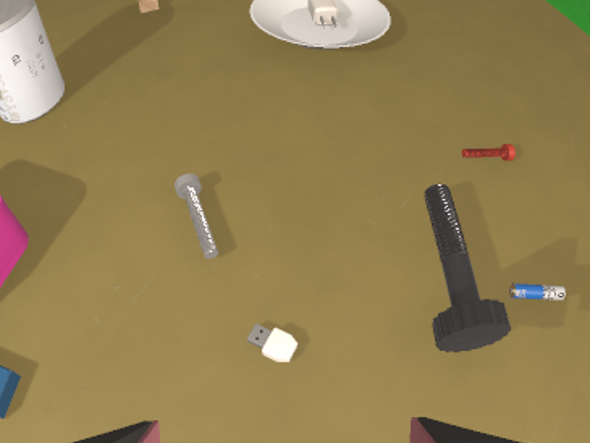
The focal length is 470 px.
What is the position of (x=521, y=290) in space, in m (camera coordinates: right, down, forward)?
(0.160, 0.046, 0.299)

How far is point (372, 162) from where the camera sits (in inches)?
14.73

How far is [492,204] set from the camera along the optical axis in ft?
1.165

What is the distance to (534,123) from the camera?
41.9 centimetres

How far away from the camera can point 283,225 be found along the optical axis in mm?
335

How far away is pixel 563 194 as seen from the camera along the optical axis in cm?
36.7

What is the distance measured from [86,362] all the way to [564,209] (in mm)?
392

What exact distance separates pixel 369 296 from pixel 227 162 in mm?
156

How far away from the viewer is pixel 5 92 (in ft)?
1.177

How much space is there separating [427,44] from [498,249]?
270 mm

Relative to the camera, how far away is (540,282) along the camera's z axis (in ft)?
1.033

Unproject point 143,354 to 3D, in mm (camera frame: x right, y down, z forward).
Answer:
(-96, 83, 274)

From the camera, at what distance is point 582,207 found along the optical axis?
0.360 m
